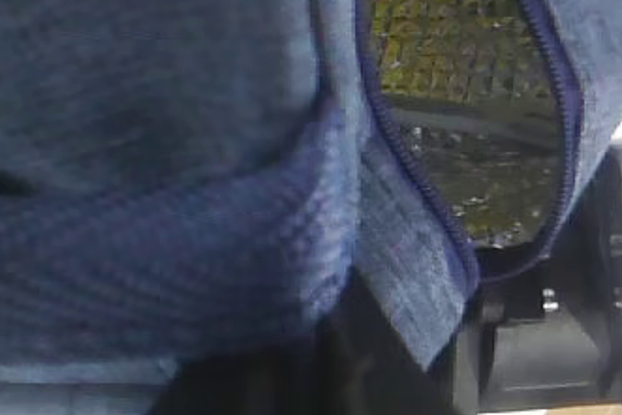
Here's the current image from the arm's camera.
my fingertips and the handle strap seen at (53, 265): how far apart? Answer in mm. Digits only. 41
